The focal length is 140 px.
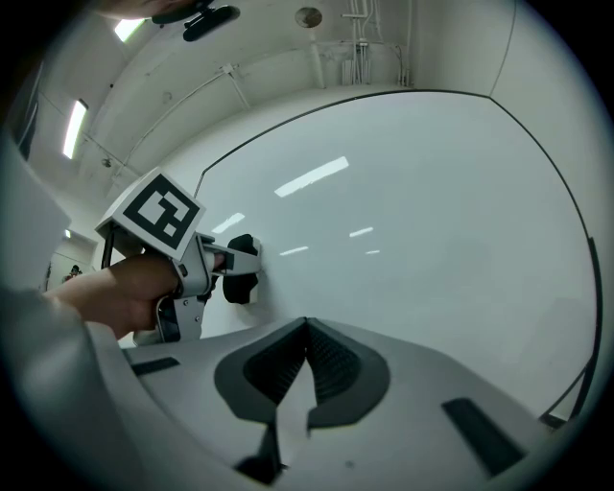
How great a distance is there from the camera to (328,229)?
0.215m

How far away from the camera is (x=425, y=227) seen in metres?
0.164

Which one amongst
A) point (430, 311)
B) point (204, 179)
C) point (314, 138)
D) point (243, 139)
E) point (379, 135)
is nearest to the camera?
point (430, 311)

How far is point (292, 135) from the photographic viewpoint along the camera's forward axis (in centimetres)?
33.7

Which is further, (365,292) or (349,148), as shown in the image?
(349,148)

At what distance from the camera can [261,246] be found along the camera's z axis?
0.253 meters

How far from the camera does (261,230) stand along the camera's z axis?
265mm

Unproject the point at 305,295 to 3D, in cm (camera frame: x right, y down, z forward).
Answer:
(-0.4, 7.2, 19.7)

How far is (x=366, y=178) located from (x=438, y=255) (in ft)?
0.517

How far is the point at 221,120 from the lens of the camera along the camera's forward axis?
1.246 m

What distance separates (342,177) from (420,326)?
0.248m

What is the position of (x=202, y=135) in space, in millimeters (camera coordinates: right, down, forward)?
(-1207, -1246, 1197)

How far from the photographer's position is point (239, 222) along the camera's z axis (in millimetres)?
298

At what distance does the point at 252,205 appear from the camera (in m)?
0.297

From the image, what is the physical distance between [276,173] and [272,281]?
234 mm

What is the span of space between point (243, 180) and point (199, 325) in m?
0.346

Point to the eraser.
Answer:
(242,278)

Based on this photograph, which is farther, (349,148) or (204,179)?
(204,179)
